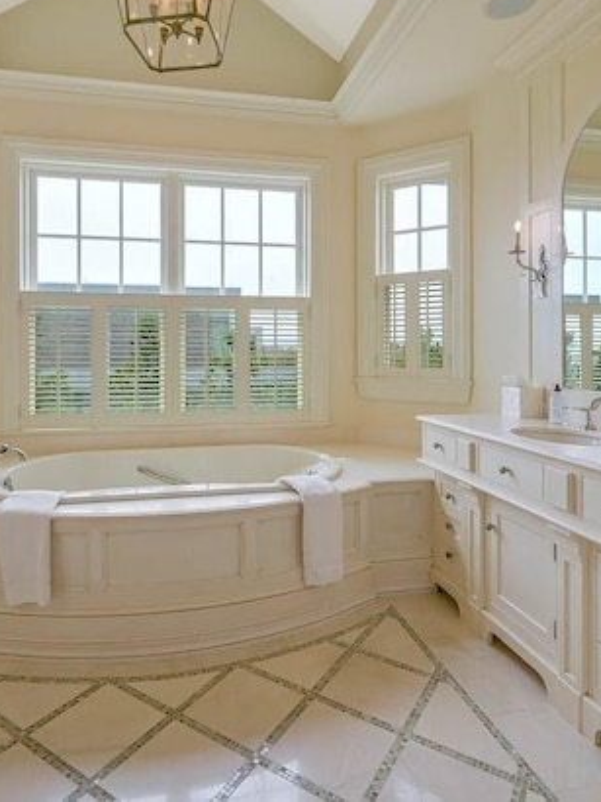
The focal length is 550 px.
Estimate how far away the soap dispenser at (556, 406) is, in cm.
253.3
